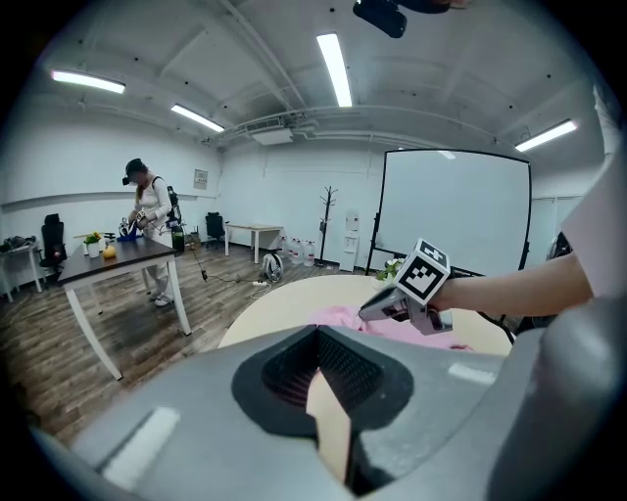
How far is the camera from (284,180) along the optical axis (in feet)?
10.968

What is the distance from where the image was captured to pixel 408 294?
8.02 inches

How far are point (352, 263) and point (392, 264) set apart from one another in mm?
2393

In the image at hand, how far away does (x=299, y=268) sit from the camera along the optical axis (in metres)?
2.945

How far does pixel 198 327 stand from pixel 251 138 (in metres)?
4.538

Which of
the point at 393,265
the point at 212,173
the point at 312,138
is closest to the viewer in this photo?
the point at 393,265

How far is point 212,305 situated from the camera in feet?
4.625

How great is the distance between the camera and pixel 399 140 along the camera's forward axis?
2.111 meters

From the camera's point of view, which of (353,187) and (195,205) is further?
(195,205)

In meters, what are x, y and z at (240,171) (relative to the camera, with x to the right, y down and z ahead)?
(-2.159, -2.364, 3.682)

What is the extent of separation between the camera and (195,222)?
11.577 ft

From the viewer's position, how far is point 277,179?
3.391m

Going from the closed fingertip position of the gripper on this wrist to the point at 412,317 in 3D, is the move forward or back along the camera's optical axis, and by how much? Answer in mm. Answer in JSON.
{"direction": "forward", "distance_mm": 105}

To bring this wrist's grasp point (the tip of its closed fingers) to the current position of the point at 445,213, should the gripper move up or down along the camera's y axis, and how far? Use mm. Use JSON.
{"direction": "up", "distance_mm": 343}

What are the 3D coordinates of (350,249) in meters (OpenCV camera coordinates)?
(0.715, -0.091, 2.998)

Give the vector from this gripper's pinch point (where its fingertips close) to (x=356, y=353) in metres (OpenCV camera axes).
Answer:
(0.014, 0.002, -0.039)

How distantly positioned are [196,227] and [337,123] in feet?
14.900

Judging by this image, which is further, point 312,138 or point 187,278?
point 312,138

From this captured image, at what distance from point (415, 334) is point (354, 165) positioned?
3317mm

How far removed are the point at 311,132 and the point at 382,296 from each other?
3402 millimetres

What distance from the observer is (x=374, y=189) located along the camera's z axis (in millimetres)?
2787

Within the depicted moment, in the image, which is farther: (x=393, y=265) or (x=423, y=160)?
(x=423, y=160)

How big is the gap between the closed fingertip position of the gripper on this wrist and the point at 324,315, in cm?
32.7

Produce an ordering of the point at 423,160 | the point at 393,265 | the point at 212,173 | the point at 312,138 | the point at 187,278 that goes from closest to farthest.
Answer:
1. the point at 393,265
2. the point at 423,160
3. the point at 187,278
4. the point at 312,138
5. the point at 212,173

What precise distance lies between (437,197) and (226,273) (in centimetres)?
285.9

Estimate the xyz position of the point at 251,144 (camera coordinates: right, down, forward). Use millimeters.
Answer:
(-1833, -3129, 3469)

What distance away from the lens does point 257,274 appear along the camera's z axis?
2391 mm
